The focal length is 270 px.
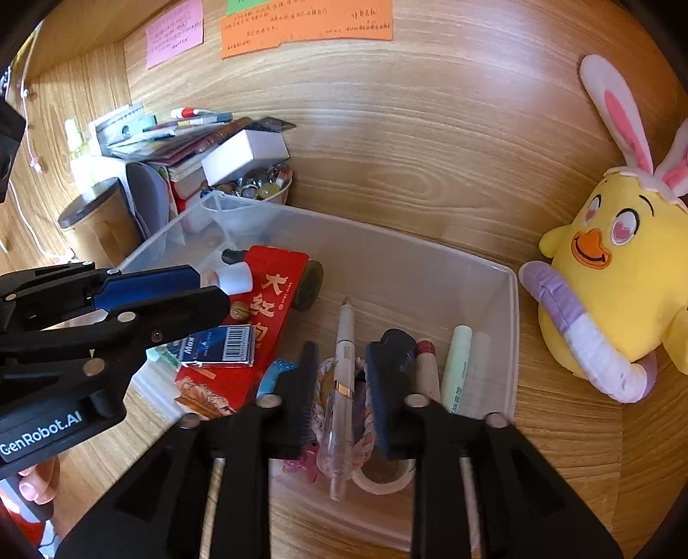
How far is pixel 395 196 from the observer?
27.3 cm

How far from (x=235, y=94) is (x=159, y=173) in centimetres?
13.4

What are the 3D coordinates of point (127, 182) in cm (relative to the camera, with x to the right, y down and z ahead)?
(-21.4, -10.3, 18.9)

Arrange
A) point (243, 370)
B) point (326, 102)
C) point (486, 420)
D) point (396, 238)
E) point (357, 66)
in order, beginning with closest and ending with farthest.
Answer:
point (486, 420) < point (243, 370) < point (396, 238) < point (357, 66) < point (326, 102)

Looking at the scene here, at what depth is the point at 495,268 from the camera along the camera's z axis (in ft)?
0.483

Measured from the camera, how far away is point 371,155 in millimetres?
253

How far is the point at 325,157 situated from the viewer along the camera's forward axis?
0.274 metres

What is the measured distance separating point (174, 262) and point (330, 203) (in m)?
0.190

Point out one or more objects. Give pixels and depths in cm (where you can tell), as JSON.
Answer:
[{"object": "pale green marker", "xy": [455, 366], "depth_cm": 16.5}, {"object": "slim white pen", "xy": [341, 387], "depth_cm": 13.4}, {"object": "yellow plush chick", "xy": [610, 275]}, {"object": "clear plastic bin", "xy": [511, 326]}]

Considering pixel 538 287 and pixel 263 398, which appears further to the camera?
pixel 538 287

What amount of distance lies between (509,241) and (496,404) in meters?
0.217

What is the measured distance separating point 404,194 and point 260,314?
19.5 centimetres

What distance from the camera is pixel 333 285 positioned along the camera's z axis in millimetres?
223

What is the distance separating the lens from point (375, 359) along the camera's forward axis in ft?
0.329

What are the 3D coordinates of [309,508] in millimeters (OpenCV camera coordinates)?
(-17, 132, 115)

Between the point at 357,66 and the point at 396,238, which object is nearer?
the point at 396,238

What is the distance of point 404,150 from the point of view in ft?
0.771

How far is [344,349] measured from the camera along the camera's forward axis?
6.08 inches
